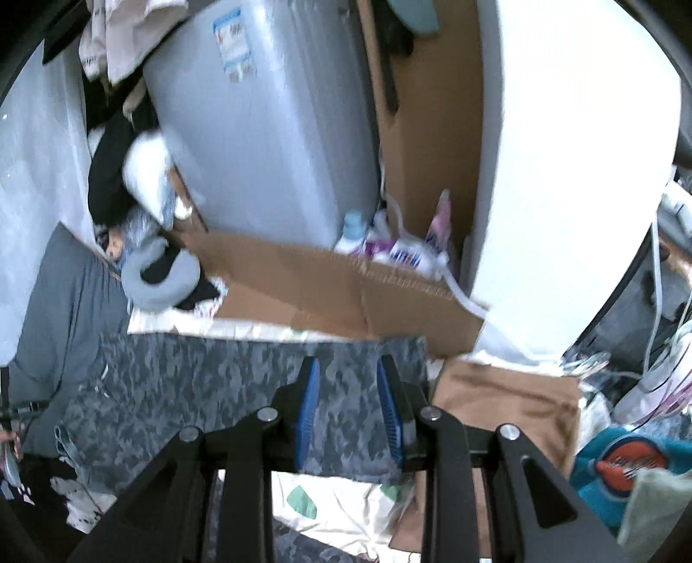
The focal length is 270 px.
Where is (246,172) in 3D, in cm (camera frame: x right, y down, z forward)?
(-21.6, -26.5, 51.6)

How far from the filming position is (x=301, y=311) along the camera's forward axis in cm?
71.8

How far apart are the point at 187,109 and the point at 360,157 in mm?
455

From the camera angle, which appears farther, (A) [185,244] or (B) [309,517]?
(A) [185,244]

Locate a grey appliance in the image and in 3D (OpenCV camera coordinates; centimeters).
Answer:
(268, 130), at (-14.2, -30.2, 41.6)

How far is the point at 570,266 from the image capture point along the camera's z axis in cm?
27.0

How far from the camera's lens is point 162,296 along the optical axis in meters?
0.69

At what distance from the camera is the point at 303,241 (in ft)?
1.97

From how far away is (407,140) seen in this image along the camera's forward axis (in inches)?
21.70

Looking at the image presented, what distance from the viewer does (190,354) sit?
64.0 cm

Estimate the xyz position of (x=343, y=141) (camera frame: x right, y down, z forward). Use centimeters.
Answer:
(-0.3, -34.6, 54.1)

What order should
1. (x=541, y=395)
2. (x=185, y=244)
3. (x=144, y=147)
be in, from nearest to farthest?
(x=541, y=395)
(x=144, y=147)
(x=185, y=244)

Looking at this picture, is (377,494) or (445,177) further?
(445,177)

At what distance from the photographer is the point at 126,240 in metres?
0.66

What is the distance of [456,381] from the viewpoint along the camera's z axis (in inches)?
15.35

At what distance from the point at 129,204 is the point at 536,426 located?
3.922ft

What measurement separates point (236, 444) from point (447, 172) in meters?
0.66

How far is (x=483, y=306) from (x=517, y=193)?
0.21 meters
